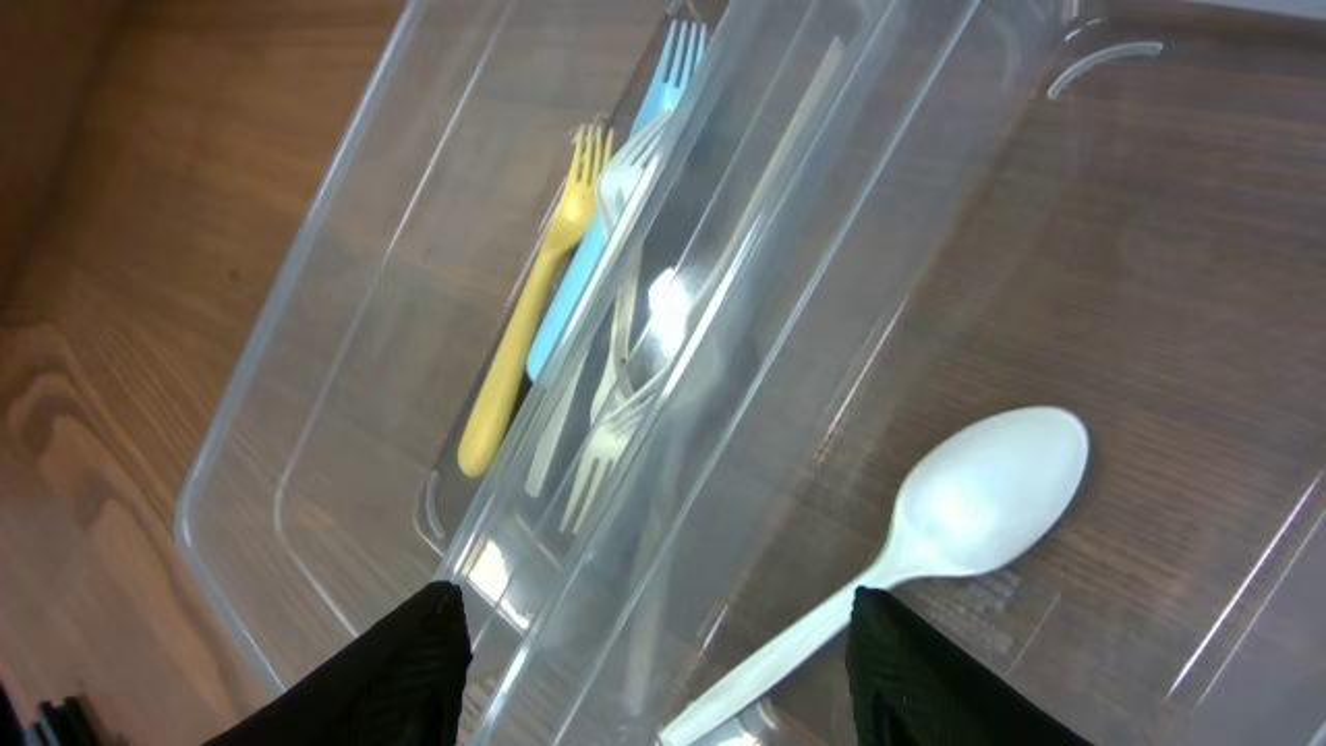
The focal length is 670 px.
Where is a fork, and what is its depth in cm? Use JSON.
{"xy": [494, 403], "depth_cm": 28.8}
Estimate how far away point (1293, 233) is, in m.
0.179
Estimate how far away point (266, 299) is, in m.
0.404
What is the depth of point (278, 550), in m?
0.354
